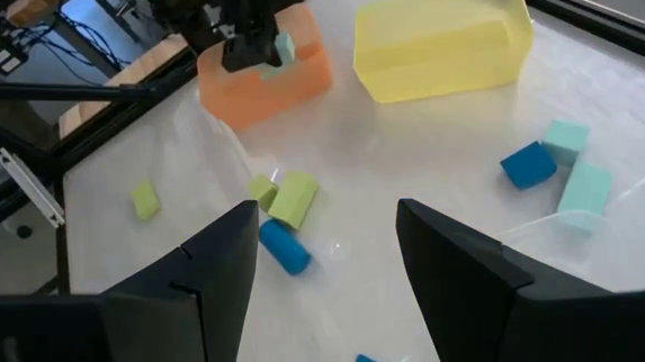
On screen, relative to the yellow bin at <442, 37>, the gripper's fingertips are lower.
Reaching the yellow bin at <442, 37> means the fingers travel 0.173 metres right, 0.035 metres up and 0.408 metres forward.
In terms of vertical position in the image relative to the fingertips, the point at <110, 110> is further up.
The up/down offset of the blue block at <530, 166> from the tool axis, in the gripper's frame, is 0.072 metres down.
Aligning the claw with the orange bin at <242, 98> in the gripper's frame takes 0.091 metres left and 0.042 metres down.
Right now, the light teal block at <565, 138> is 0.322 metres from the gripper tips.
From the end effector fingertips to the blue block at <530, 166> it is 0.308 metres.
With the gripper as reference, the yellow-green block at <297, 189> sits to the left.
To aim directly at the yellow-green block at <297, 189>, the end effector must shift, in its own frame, down.
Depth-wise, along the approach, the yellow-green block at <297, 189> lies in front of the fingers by 0.284 metres.
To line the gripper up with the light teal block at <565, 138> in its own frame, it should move 0.230 metres right and 0.044 metres down.
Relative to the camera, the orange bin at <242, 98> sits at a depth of 0.490 metres.
